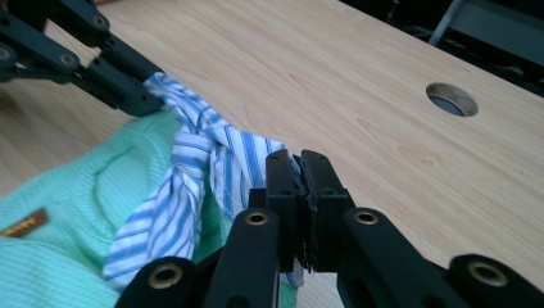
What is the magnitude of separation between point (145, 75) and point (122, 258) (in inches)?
4.02

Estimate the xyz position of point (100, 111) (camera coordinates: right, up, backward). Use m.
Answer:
(-0.123, 0.031, -0.200)

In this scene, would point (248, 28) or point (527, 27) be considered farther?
point (527, 27)

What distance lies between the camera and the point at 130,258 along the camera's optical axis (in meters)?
0.110

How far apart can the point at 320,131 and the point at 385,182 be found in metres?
0.060

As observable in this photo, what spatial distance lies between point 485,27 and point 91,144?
68.97 inches

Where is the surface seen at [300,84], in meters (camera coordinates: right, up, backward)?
(0.026, 0.062, -0.249)

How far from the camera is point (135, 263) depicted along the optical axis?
0.109 meters

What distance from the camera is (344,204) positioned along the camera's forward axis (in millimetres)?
76

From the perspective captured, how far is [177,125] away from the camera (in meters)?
0.177

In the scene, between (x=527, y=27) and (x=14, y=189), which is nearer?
(x=14, y=189)

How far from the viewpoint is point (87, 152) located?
0.581ft

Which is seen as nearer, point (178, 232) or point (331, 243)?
point (331, 243)

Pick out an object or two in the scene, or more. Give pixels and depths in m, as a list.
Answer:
- green garment [82,212]: 0.144 m
- striped collar [193,173]: 0.128 m
- small brown label [25,223]: 0.138 m

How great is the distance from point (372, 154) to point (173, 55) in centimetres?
19.2

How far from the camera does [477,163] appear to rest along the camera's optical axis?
21.4cm

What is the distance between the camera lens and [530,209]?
193mm

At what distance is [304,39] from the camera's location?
29.8cm
